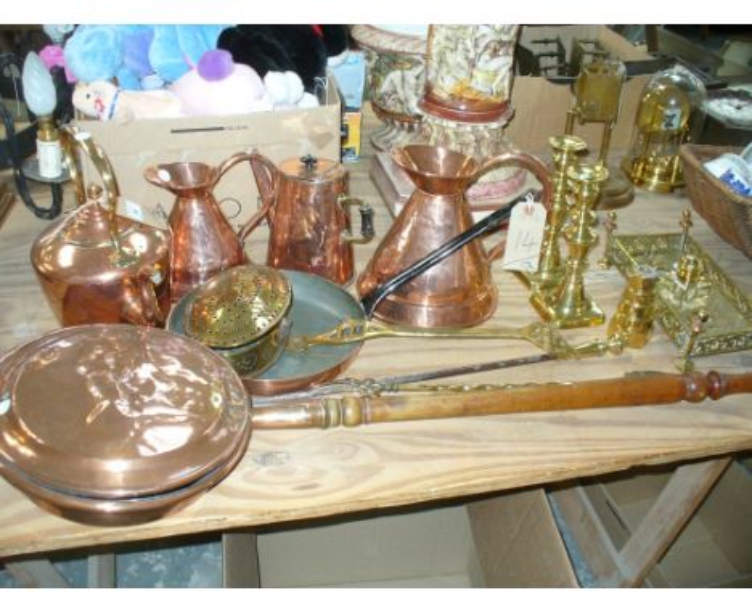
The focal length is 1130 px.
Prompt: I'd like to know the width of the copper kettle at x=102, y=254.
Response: My estimate is 0.19 metres.

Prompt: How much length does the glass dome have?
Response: Around 0.25 metres long.

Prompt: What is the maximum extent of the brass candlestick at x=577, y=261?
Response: It's 0.25 metres long.

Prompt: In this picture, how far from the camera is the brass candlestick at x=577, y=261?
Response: About 1.71 metres.

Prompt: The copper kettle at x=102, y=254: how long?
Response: My estimate is 0.28 metres.

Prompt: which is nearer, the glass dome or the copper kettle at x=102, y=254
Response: The copper kettle, I think.

